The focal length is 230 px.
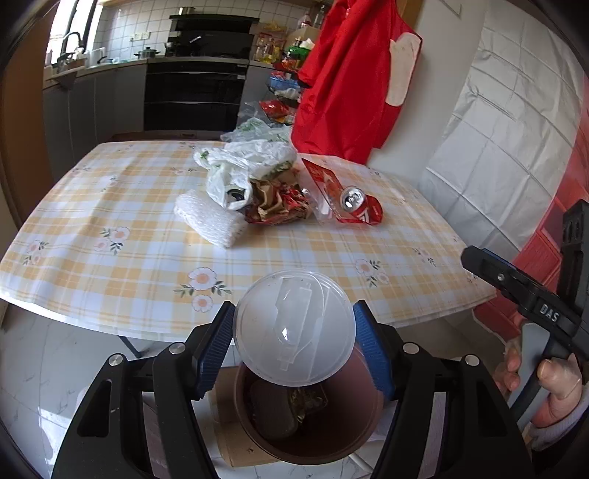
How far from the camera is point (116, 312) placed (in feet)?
0.693

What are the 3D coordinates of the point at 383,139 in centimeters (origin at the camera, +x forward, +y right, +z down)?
(68.3, 31.3, -36.6)

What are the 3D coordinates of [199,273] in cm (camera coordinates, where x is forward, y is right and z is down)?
(29.3, -12.9, 3.9)

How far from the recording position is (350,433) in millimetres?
294

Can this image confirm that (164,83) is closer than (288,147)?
No

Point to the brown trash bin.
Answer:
[353,438]

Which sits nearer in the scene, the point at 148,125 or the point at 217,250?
the point at 217,250

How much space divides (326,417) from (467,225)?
89.8cm

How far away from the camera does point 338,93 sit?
572mm

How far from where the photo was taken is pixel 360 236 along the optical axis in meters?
0.455

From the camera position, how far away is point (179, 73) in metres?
1.314

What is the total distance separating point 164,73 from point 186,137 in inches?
26.72

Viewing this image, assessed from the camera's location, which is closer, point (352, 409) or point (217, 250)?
point (217, 250)

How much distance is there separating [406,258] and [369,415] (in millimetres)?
326

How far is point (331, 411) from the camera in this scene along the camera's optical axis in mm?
406

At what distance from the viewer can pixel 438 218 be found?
672mm

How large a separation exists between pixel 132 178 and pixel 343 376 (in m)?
0.642

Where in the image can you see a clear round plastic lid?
(295, 328)

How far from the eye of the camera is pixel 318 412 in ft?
1.364
